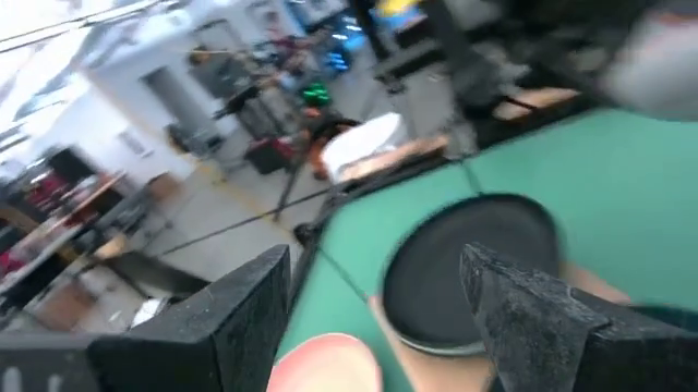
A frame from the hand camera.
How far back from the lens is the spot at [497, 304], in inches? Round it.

3 in.

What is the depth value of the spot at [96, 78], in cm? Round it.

455 cm.

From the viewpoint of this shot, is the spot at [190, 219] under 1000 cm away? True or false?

True.

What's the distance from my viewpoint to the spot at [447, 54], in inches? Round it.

24 in.

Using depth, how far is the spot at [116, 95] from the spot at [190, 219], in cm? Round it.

192 cm.

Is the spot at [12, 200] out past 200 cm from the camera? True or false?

True.

